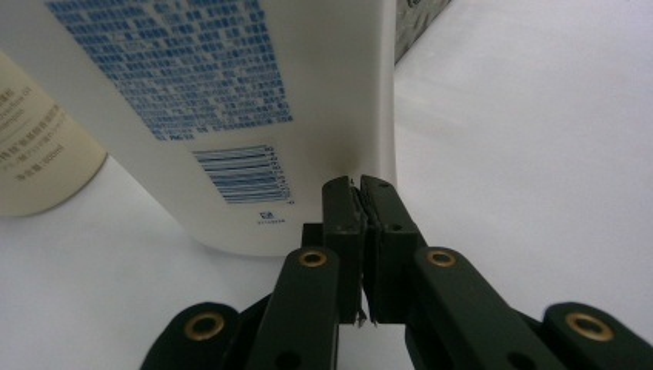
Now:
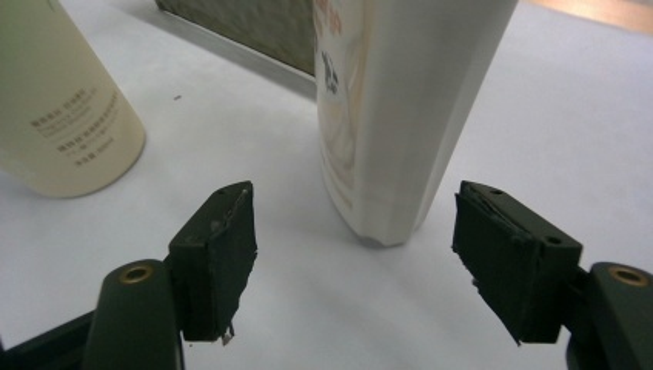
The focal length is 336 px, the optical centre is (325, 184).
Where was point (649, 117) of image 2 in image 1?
out of view
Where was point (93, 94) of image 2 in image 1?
[26, 95]
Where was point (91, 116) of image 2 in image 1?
[27, 121]
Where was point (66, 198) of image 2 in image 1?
[20, 216]
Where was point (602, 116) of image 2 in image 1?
out of view
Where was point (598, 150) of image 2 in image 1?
out of view
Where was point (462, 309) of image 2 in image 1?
hidden
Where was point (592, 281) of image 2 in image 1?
on the gripper
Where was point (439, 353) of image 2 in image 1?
out of view
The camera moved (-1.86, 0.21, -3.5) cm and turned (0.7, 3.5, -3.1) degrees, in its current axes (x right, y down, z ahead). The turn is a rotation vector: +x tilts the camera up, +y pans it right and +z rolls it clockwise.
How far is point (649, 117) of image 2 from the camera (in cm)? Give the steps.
Same point in image 1: out of view, so can't triangulate
Depth: about 23.0 cm
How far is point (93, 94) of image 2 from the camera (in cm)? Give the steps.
Same point in image 1: (26, 95)
Lens distortion: small
Without the rotation = (26, 95) rotated by (-0.7, -3.5, 3.1) degrees = (-6, 77)
Parallax in x = -6 - 93 = -99 px
Pixels from centre = -6 - 325 = -331 px
Depth = (focal length * move right - pixels from centre * move ahead) / parallax = (336 * (-1.86) - (-331) * (-3.5)) / (-99) = (-624.96 - 1158.5) / (-99) = -1783.46 / (-99) = 18.0 cm
